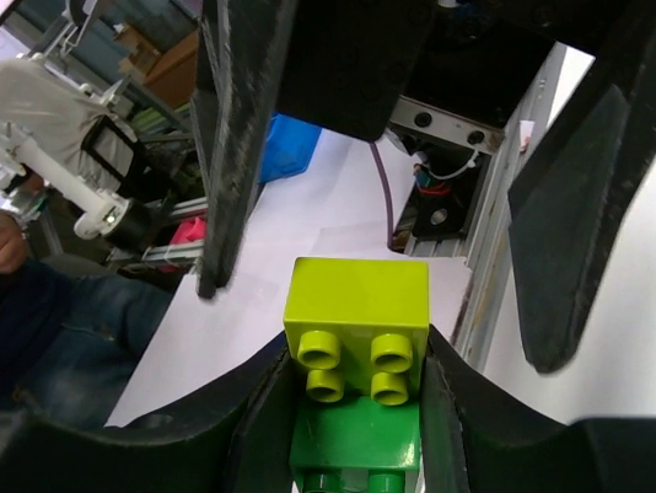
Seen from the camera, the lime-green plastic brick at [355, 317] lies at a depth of 0.103 meters.
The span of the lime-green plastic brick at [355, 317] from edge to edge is 0.031 meters.
